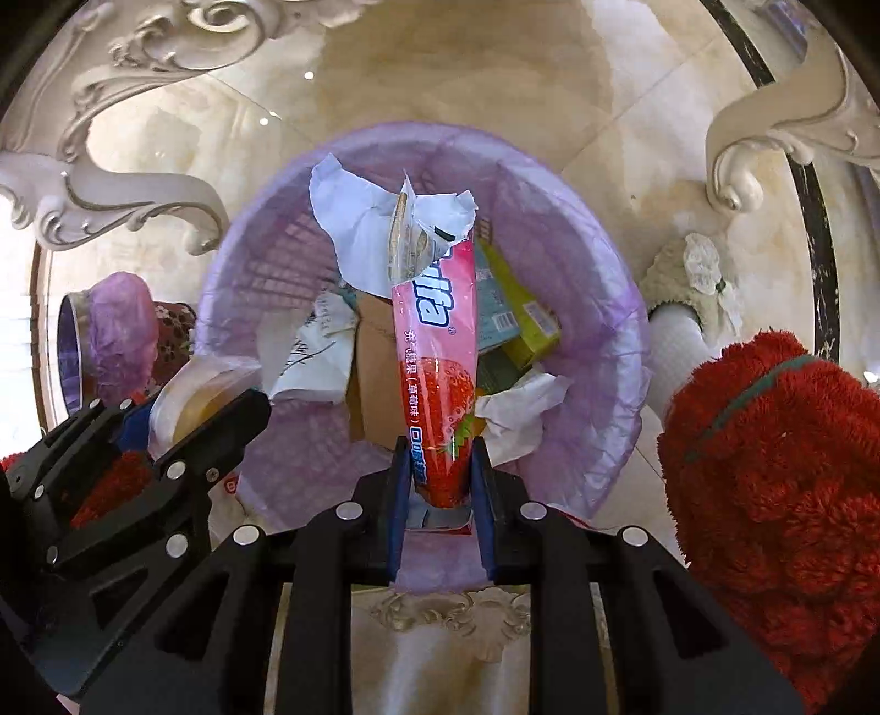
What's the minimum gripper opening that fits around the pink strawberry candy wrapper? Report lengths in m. 0.025
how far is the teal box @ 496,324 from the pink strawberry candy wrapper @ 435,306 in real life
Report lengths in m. 0.085
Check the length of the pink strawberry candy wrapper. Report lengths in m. 0.082
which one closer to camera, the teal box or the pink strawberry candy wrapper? pink strawberry candy wrapper
